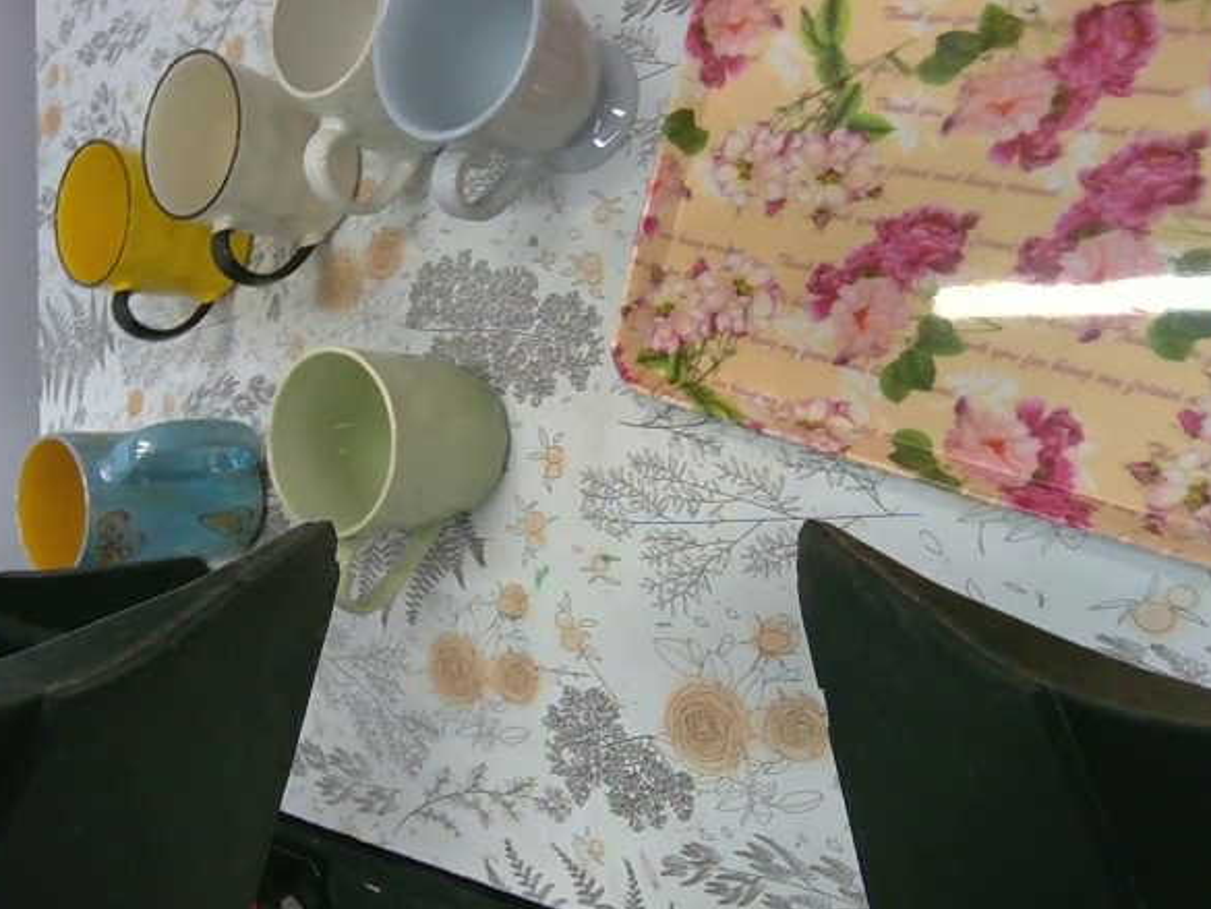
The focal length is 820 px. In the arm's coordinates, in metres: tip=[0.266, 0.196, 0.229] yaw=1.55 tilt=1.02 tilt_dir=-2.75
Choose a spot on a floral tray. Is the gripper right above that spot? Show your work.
Floral tray: at (936, 251)
Going straight down, the gripper lands at: (862, 495)
Offset right in the picture: about 0.030 m
Offset up in the picture: about 0.094 m
Picture right, in the arm's axes = (cos(yaw), sin(yaw)) = (cos(1.55), sin(1.55)) = (0.021, 1.000)
Picture up, in the arm's axes = (-sin(yaw), cos(yaw)) = (-1.000, 0.021)
Move = offset right * picture right + offset up * picture up = 0.030 * (0.021, 1.000) + 0.094 * (-1.000, 0.021) = (-0.093, 0.032) m
New position = tip + move = (0.266, 0.196) + (-0.093, 0.032) = (0.173, 0.228) m
Distance to move = sqrt((-0.093)^2 + 0.032^2) = 0.098 m
Lined up (within 0.02 m)? 0.098 >= 0.02, so no
